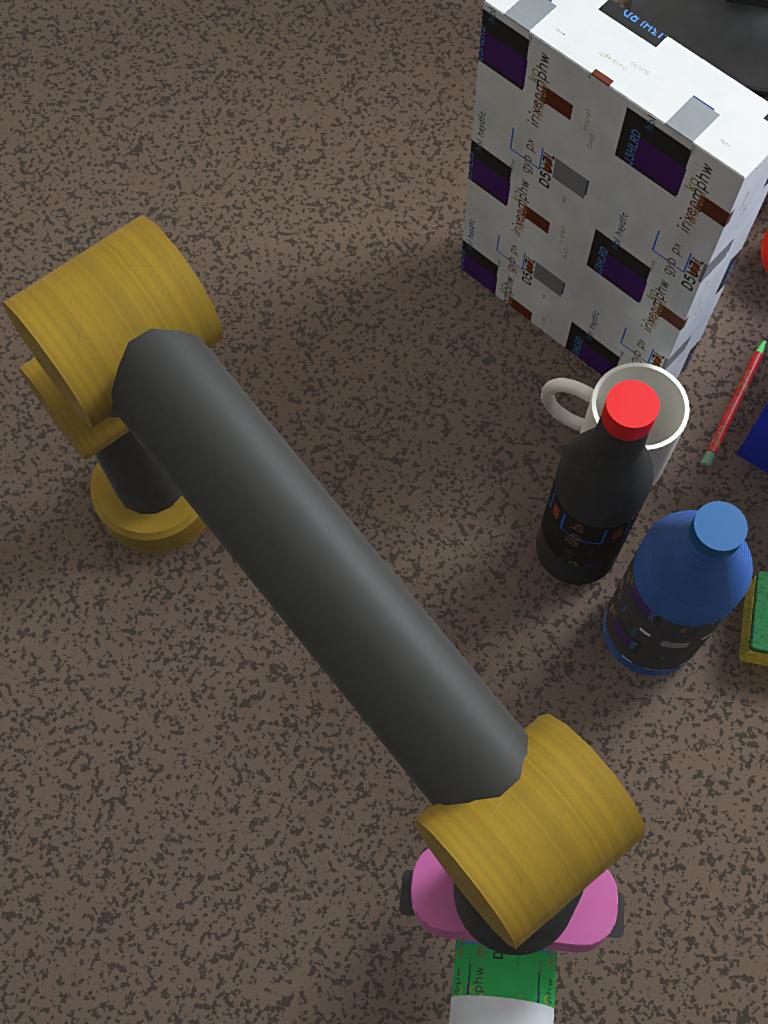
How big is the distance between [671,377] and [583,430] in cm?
7.4

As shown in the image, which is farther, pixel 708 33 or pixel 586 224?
pixel 708 33

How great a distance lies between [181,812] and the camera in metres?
0.83

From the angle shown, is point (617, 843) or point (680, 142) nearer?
point (617, 843)

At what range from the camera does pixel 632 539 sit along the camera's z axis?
0.90 m

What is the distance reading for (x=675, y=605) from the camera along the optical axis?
731 millimetres

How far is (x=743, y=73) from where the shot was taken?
105.0cm

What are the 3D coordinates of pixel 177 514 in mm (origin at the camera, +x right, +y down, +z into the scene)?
(-148, 2, 876)

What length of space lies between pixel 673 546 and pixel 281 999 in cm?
38.3

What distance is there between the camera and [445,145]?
1037mm

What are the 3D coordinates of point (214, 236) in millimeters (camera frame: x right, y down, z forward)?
(-139, -227, 1005)

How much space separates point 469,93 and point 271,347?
0.30 m

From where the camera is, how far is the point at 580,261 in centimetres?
85.7

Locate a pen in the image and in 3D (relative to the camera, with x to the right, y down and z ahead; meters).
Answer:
(733,406), at (0.267, -0.081, 0.934)

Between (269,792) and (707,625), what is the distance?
31.4 centimetres

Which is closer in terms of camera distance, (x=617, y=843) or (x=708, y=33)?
(x=617, y=843)

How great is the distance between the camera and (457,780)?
1.661 ft

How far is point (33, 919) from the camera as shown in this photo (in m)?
0.81
